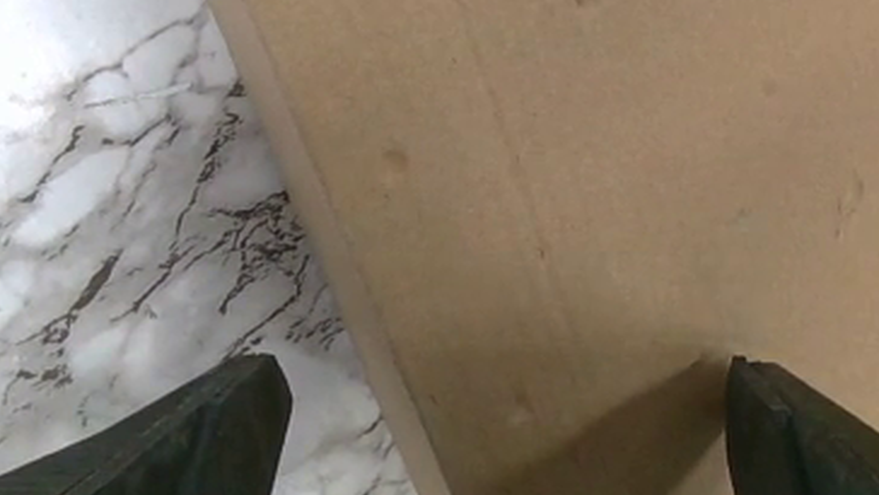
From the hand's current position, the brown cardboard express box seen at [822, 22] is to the right.
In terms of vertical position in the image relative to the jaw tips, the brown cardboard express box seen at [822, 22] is further up.
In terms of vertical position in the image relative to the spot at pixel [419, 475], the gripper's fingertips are further up.
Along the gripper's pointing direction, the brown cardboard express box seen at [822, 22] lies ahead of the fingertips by 0.04 m.
